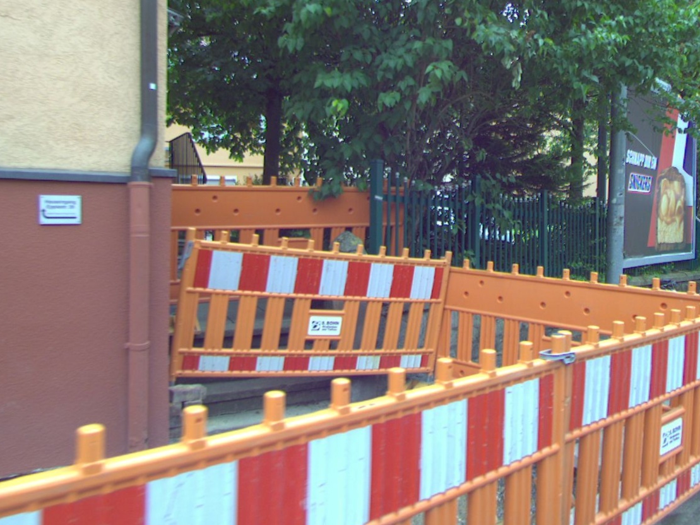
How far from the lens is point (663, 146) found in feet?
33.0

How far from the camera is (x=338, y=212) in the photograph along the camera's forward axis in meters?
5.30

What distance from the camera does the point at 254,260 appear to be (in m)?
4.26

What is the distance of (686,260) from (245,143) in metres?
9.10

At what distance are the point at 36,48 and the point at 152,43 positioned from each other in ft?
2.01

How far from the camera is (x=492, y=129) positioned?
7893 millimetres

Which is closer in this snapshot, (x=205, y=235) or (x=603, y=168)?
(x=205, y=235)

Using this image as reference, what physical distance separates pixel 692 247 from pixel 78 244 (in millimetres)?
10940

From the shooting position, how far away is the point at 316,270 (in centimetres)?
450

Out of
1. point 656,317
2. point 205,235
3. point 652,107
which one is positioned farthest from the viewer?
point 656,317

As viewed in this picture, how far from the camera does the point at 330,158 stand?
17.6 feet

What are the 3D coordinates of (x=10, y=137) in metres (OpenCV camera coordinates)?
(-1.84, -0.65, 3.39)

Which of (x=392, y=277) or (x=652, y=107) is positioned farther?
(x=652, y=107)

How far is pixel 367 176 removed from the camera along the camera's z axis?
5.26 metres

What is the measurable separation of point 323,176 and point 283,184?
1.17 feet

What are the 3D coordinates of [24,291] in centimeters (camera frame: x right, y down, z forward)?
(-175, 15, 342)

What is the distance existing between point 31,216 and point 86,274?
420 millimetres

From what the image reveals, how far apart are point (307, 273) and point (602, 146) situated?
6.14 metres

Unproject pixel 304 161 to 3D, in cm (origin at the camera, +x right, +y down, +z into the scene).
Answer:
(-41, -90, 570)

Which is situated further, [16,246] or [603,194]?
[603,194]

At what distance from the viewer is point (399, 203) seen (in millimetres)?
5407

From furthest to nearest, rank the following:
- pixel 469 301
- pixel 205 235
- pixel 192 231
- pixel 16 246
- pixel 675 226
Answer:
pixel 675 226, pixel 469 301, pixel 205 235, pixel 192 231, pixel 16 246

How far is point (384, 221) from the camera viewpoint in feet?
18.0
